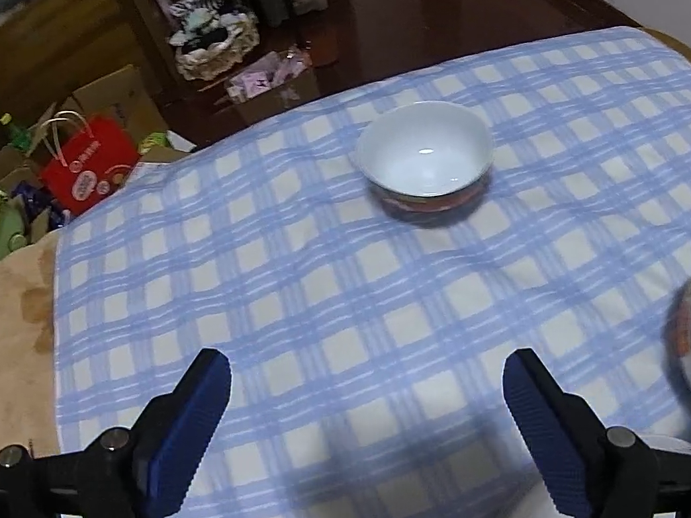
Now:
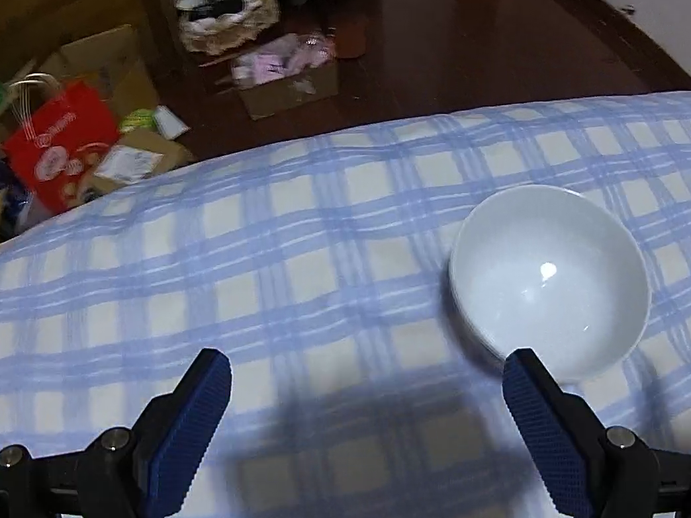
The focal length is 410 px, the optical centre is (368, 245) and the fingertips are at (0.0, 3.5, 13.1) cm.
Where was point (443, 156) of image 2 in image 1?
[367, 106]
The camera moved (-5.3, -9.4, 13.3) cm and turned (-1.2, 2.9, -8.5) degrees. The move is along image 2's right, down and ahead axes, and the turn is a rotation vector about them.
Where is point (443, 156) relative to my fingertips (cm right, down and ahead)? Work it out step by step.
Match in image 1: (367, 106)
Lens distortion: small
Without the rotation = (367, 106) rotated by (1.2, -2.9, 8.5) degrees = (368, 96)
Shift in x = 368 − 443 = -75 px
Pixels from centre = 368 − 368 = 0 px
Depth = (focal length × move right − pixels from centre × move ahead) / shift = (410 × (-5.3) − 0 × 13.3) / (-75) = (-2173 − 0) / (-75) = -2173 / (-75) = 29.0 cm
Right of the camera ≈ 5.5 cm
Down from the camera ≈ -6.4 cm
Offset = (right, down, depth) − fingertips = (5.5, -6.4, 29.0) − (0.0, 3.5, 13.1) = (5.5, -9.9, 15.9) cm
Between the fingers? no
